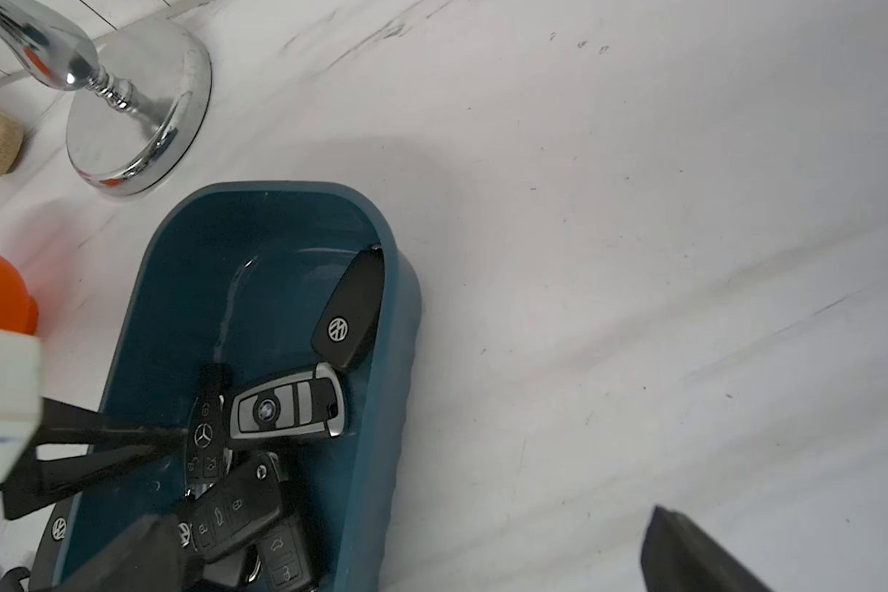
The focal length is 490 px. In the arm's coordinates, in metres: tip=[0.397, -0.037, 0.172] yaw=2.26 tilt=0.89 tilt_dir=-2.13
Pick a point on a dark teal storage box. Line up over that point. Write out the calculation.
Dark teal storage box: pixel (248, 255)
Where the gripper would land: (526, 498)
Gap right in the picture ≈ -0.174 m
Gap up in the picture ≈ 0.137 m
Picture right, in the arm's axes = (cos(yaw), sin(yaw)) = (cos(2.26), sin(2.26)) = (-0.636, 0.772)
Picture up, in the arm's axes = (-sin(yaw), cos(yaw)) = (-0.772, -0.636)
Move = gap right * picture right + gap up * picture up = -0.174 * (-0.636, 0.772) + 0.137 * (-0.772, -0.636) = (0.005, -0.221) m
Target = tip + move = (0.397, -0.037) + (0.005, -0.221) = (0.402, -0.258) m
Length of the move = sqrt(0.005^2 + (-0.221)^2) = 0.221 m
Lined up already (within 0.02 m)? 0.221 >= 0.02, so no
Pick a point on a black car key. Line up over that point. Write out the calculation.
Black car key: pixel (345, 334)
Where the gripper would land: (526, 498)
Gap right in the picture ≈ -0.091 m
Gap up in the picture ≈ 0.077 m
Picture right, in the arm's axes = (cos(yaw), sin(yaw)) = (cos(2.26), sin(2.26)) = (-0.636, 0.772)
Picture up, in the arm's axes = (-sin(yaw), cos(yaw)) = (-0.772, -0.636)
Move = gap right * picture right + gap up * picture up = -0.091 * (-0.636, 0.772) + 0.077 * (-0.772, -0.636) = (-0.002, -0.119) m
Target = tip + move = (0.397, -0.037) + (-0.002, -0.119) = (0.395, -0.156) m
Length of the move = sqrt((-0.002)^2 + (-0.119)^2) = 0.119 m
Lined up already (within 0.02 m)? 0.119 >= 0.02, so no
